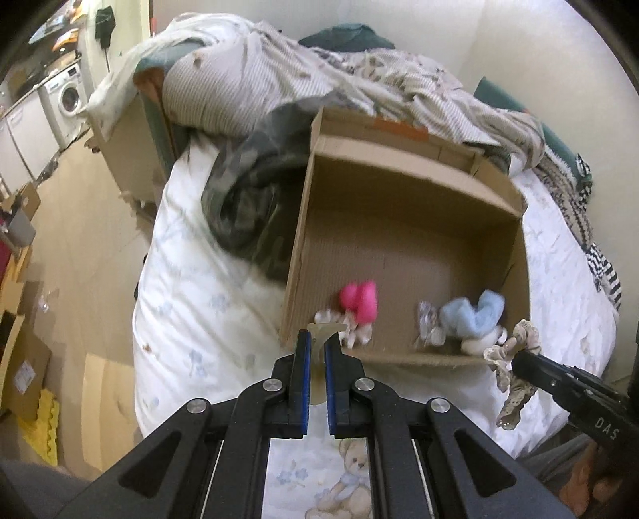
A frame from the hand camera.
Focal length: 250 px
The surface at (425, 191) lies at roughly 24.7 cm from the camera.
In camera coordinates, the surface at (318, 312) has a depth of 28.1 cm.
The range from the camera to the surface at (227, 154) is 37.4 cm.
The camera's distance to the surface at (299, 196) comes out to 32.1 cm.
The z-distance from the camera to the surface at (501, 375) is 13.2 cm.
